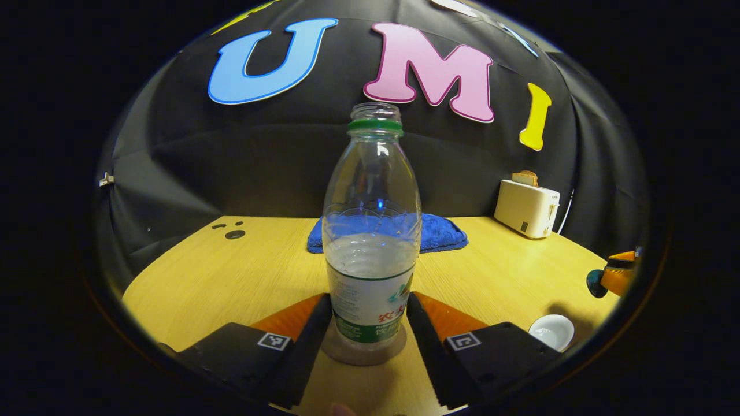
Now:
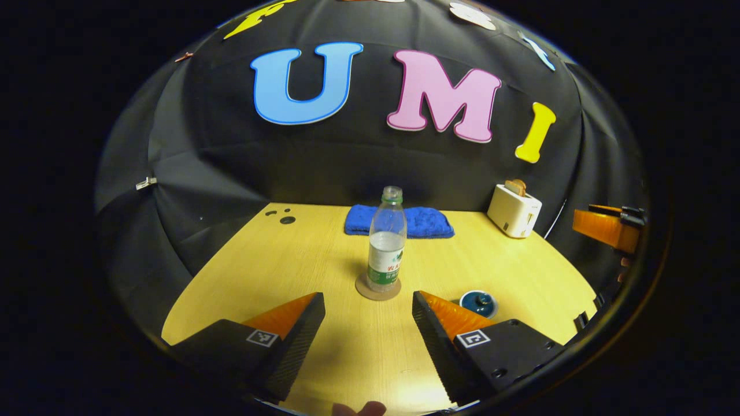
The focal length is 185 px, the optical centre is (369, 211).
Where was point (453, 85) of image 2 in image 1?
[442, 57]
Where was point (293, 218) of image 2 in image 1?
[243, 232]
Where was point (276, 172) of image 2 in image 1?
[223, 170]
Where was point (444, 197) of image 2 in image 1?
[442, 200]
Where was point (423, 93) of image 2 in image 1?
[408, 62]
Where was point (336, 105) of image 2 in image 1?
[298, 75]
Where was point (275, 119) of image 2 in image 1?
[225, 99]
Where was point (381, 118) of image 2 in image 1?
[357, 88]
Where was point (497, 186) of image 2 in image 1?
[503, 181]
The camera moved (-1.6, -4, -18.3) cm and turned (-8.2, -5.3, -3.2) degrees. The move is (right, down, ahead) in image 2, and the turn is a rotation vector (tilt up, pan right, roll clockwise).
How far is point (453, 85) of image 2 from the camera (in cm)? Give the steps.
Same point in image 1: (442, 57)
Lens distortion: too large to triangulate
Depth ≈ 37.2 cm
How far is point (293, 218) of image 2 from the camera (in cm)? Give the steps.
Same point in image 1: (243, 232)
Lens distortion: too large to triangulate
Depth ≈ 58.8 cm
